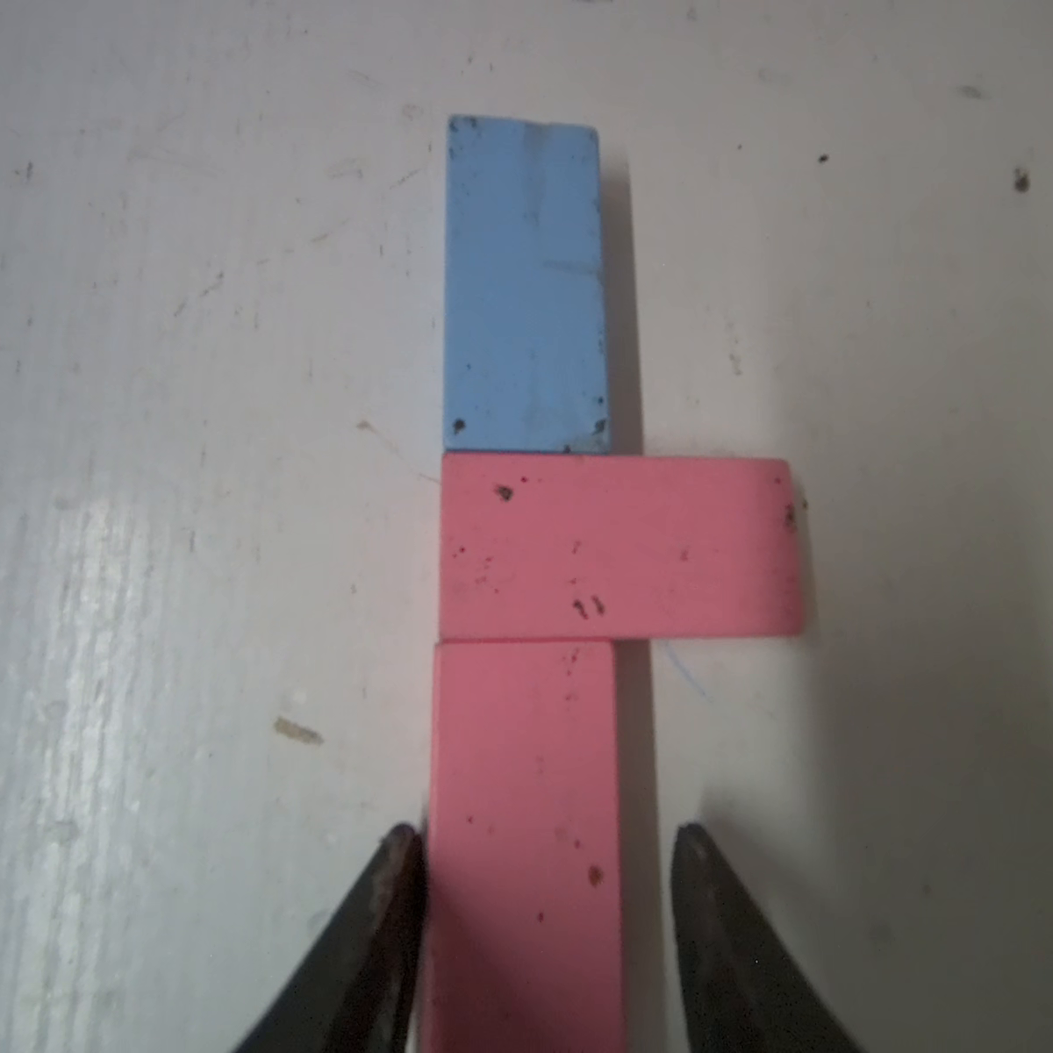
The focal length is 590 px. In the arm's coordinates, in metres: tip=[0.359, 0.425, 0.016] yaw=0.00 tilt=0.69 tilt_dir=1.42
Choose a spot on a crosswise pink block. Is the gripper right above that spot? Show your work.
Crosswise pink block: at (617, 548)
Spot straight below the gripper: (552, 857)
Offset right in the image ≈ 0.008 m
Offset up in the image ≈ 0.045 m
Image right, in the arm's axes = (cos(yaw), sin(yaw)) = (cos(0.00), sin(0.00)) = (1.000, 0.000)
Image up, in the arm's axes = (-sin(yaw), cos(yaw)) = (0.000, 1.000)
Move = offset right × image right + offset up × image up = 0.008 × (1.000, 0.000) + 0.045 × (0.000, 1.000) = (0.008, 0.045) m
New position = tip + move = (0.359, 0.425) + (0.008, 0.045) = (0.367, 0.470) m
Distance to move = √(0.008² + 0.045²) = 0.046 m
Lined up (within 0.02 m)? 0.046 ≥ 0.02, so no
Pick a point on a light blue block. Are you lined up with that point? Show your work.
Light blue block: at (522, 283)
Spot straight below the gripper: (552, 857)
Offset right in the image ≈ -0.008 m
Offset up in the image ≈ 0.087 m
Image right, in the arm's axes = (cos(yaw), sin(yaw)) = (cos(0.00), sin(0.00)) = (1.000, 0.000)
Image up, in the arm's axes = (-sin(yaw), cos(yaw)) = (0.000, 1.000)
Move = offset right × image right + offset up × image up = -0.008 × (1.000, 0.000) + 0.087 × (0.000, 1.000) = (-0.008, 0.087) m
New position = tip + move = (0.359, 0.425) + (-0.008, 0.087) = (0.351, 0.512) m
Distance to move = √((-0.008)² + 0.087²) = 0.087 m
Lined up (within 0.02 m)? 0.087 ≥ 0.02, so no
